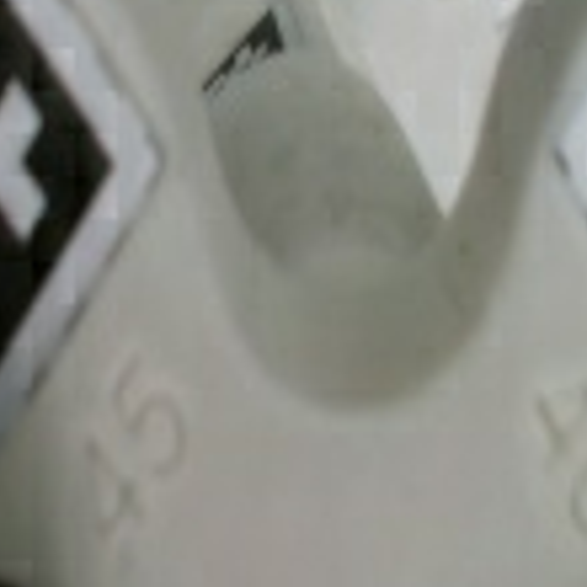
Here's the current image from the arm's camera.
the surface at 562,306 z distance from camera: 6.3 cm
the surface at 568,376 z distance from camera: 6.5 cm
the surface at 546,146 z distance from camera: 6.0 cm
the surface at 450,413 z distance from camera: 6.5 cm
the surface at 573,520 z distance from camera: 6.8 cm
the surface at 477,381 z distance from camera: 6.5 cm
